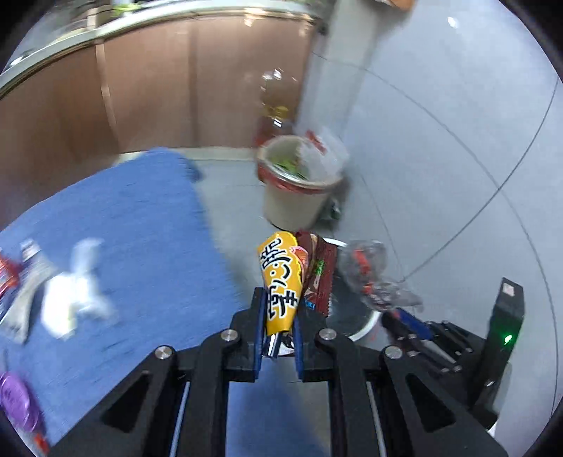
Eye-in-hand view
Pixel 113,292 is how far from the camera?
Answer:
Its depth is about 17.3 centimetres.
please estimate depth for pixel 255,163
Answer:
It's 103.9 centimetres away.
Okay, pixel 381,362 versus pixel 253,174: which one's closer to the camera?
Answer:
Pixel 381,362 is closer.
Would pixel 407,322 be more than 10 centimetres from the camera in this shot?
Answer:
yes
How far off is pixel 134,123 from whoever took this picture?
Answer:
Roughly 74.6 centimetres.
